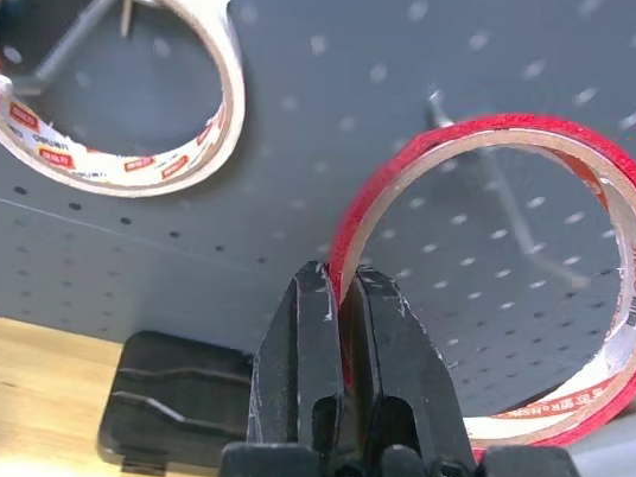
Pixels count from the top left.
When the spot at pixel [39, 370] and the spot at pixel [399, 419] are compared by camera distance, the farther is the spot at pixel [39, 370].
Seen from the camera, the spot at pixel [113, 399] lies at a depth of 277 mm.
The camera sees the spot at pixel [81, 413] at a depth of 295 mm.
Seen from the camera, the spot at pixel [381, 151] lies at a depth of 214 mm.
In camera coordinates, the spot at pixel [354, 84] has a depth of 190 mm.
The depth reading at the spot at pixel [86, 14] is 157 mm.
